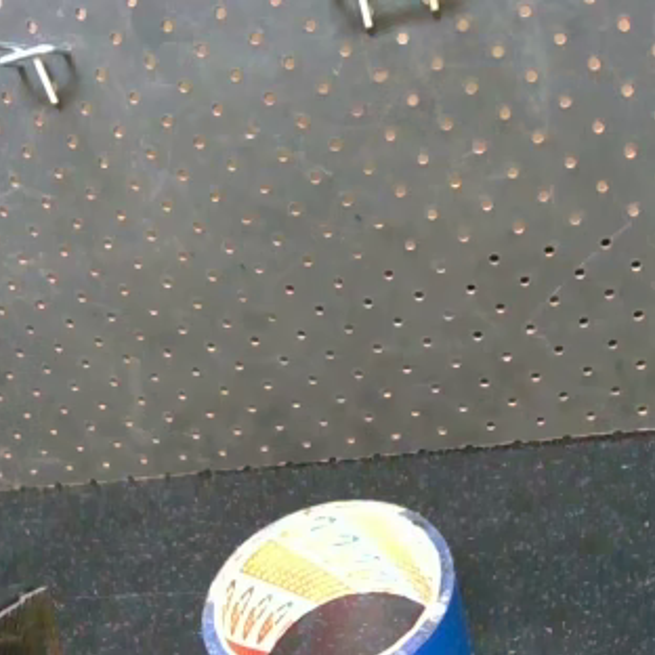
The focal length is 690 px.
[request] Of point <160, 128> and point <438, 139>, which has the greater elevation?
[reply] point <160, 128>
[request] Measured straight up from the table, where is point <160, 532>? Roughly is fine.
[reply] 0 cm
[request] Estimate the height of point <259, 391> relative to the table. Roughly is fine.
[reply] 5 cm
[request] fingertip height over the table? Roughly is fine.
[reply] 15 cm
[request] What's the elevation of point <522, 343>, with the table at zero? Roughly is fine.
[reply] 6 cm
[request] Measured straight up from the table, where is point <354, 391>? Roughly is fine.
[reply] 4 cm
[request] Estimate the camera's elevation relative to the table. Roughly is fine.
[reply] 23 cm
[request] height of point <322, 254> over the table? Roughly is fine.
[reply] 12 cm
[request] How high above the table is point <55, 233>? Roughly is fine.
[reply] 15 cm
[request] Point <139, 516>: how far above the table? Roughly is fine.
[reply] 0 cm
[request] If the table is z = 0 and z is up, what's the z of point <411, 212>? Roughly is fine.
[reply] 13 cm
